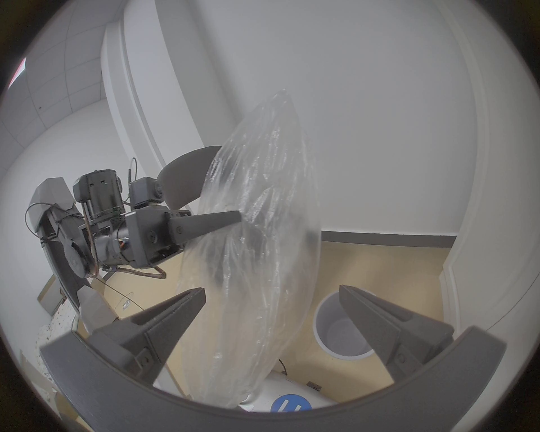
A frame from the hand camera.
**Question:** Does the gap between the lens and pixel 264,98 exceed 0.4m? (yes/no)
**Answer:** yes

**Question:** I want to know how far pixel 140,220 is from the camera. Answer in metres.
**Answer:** approximately 0.094m

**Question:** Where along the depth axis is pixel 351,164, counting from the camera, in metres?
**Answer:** approximately 0.607m

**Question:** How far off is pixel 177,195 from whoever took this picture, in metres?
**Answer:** approximately 0.574m

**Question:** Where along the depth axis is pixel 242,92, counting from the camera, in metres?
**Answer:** approximately 0.638m

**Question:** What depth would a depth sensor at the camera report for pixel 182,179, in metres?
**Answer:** approximately 0.582m

